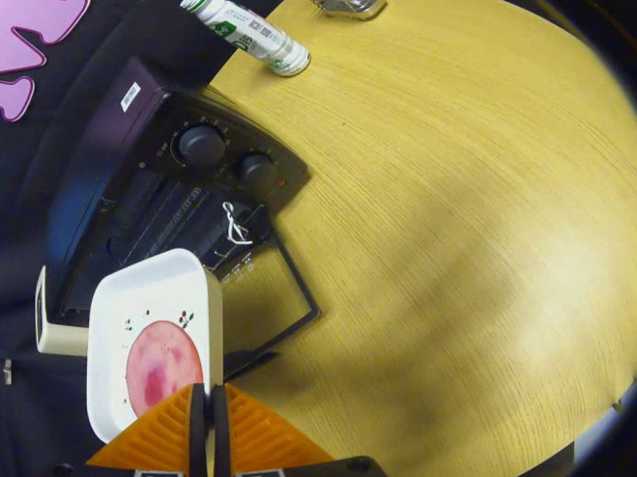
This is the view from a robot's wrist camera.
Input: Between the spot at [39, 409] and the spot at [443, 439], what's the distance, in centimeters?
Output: 88.1 cm
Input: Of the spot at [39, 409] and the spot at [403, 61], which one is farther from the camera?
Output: the spot at [39, 409]
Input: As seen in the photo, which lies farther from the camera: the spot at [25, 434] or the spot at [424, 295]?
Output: the spot at [25, 434]
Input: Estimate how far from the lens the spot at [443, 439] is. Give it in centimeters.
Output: 19.9 cm
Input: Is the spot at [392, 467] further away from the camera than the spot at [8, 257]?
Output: no
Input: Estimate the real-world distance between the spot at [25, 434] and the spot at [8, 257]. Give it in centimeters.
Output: 56.2 cm
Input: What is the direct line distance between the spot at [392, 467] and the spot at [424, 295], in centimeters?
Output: 18.1 cm
